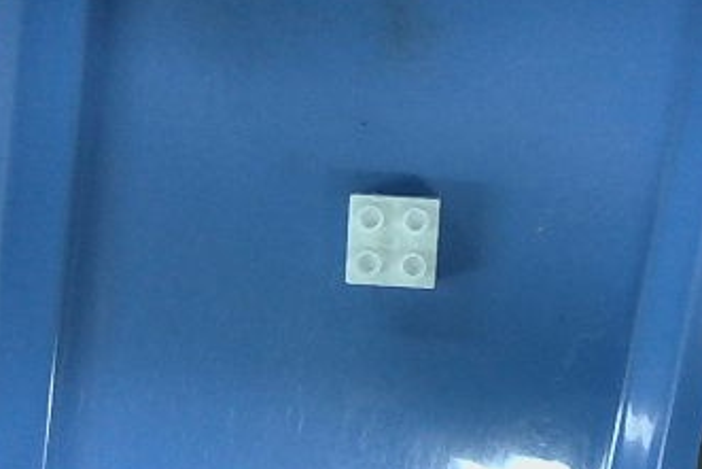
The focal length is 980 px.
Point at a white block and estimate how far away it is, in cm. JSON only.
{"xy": [395, 232], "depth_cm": 34.7}
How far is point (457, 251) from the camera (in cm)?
36.8
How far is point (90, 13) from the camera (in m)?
0.351
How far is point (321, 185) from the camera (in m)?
0.364
